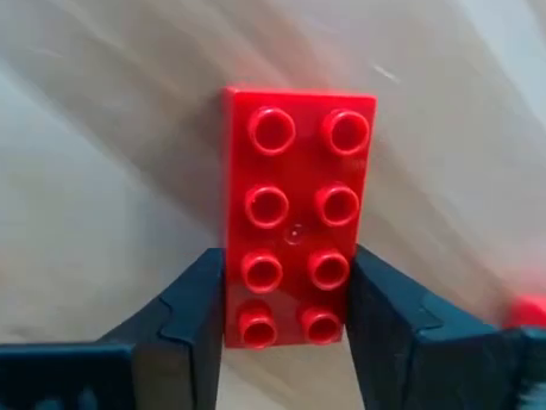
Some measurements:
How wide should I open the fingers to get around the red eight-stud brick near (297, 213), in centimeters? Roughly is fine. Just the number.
3

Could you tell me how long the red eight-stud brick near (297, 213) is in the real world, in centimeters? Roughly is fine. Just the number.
6

